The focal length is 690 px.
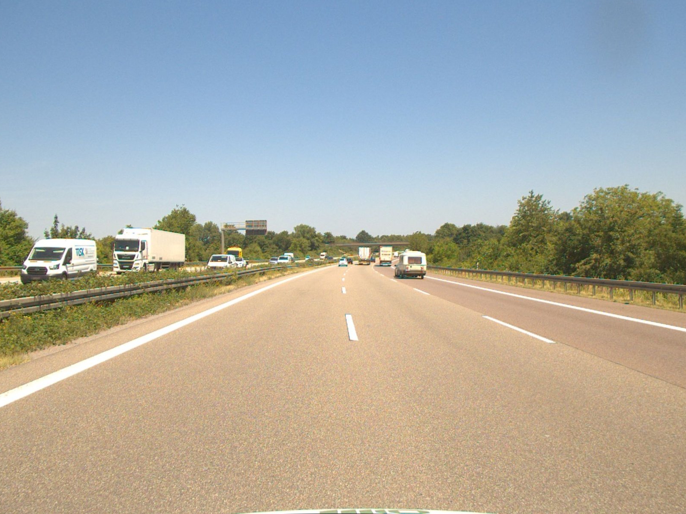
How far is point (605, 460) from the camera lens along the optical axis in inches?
213

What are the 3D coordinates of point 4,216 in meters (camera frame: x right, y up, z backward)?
(-28.40, 3.19, -57.80)

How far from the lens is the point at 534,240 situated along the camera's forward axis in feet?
206

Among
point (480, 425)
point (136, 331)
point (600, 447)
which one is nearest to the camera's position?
point (600, 447)

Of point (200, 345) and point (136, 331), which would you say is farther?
point (136, 331)

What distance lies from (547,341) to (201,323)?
7.71 metres

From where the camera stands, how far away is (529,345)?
12558 mm

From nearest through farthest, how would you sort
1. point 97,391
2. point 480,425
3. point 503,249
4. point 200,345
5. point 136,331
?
point 480,425, point 97,391, point 200,345, point 136,331, point 503,249

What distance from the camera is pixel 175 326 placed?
597 inches

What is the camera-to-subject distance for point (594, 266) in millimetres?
42499

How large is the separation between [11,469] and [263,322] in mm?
11433

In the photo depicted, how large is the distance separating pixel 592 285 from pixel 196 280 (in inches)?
833

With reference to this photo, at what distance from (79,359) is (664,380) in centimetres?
824

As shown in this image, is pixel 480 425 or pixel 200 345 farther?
pixel 200 345

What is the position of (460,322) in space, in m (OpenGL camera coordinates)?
(2.88, -1.54, -17.08)

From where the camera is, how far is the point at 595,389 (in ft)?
27.2

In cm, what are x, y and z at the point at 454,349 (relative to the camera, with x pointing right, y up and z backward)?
(190, -151, -1182)

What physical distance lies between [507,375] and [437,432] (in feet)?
11.1

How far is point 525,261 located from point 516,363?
50543 millimetres

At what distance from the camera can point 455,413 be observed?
694 centimetres

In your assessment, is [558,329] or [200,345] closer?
[200,345]

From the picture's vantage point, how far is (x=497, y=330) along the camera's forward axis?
49.6 feet

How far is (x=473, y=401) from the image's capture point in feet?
24.7
